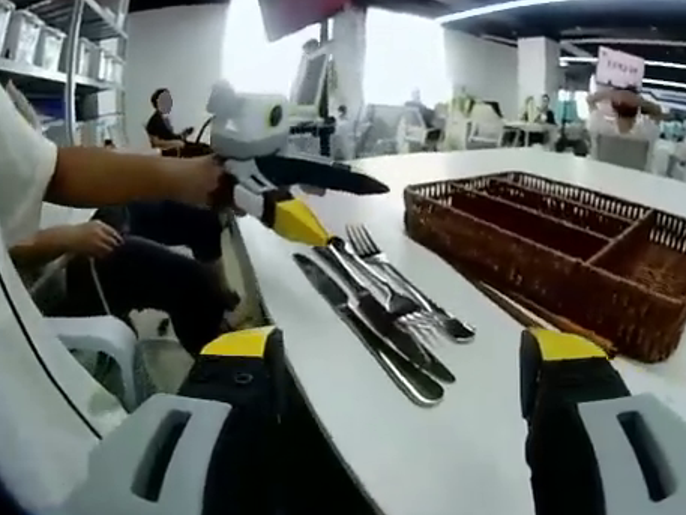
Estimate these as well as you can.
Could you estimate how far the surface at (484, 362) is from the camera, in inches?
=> Depth: 7.4 in.
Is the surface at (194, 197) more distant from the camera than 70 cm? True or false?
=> false
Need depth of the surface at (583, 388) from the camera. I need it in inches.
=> It's roughly 2.5 in from the lens.
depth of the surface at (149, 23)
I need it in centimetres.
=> I'd estimate 298.8 cm.
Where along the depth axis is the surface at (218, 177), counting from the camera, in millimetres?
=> I'd estimate 292 mm.
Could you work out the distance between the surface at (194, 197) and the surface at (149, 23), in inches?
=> Straight line: 194.3 in.
